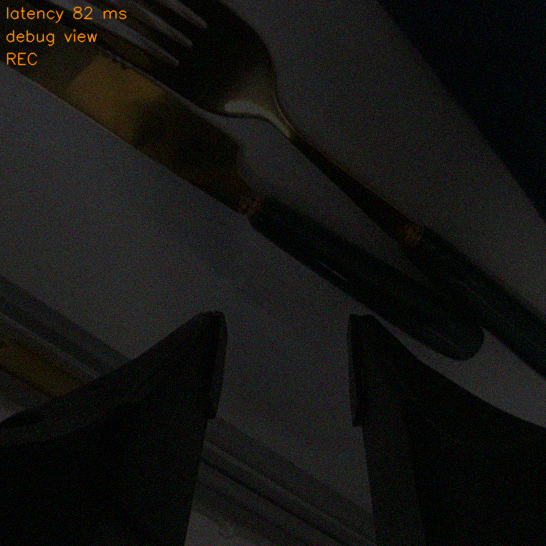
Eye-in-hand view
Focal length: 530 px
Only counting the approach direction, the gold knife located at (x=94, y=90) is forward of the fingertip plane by 1.3 inches.
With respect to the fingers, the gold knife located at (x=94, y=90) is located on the left.
